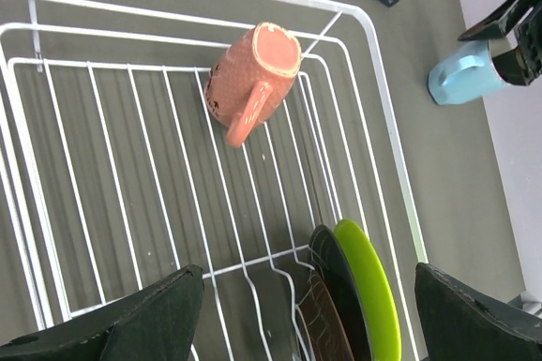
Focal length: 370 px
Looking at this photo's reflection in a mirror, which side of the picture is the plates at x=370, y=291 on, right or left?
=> left
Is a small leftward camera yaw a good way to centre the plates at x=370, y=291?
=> no
